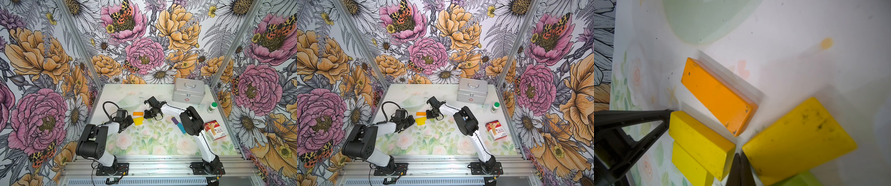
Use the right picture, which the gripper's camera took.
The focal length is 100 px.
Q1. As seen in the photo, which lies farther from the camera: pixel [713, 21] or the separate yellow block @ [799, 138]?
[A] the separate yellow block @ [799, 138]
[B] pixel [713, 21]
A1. B

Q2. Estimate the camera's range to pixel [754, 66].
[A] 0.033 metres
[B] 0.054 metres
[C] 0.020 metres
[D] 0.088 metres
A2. D

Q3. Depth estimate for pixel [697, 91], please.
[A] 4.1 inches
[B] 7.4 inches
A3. A

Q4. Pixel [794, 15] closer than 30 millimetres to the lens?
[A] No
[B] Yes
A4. A

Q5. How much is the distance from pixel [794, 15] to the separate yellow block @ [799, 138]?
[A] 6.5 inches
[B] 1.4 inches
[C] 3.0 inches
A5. C

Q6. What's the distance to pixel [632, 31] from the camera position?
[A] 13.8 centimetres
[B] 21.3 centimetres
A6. B

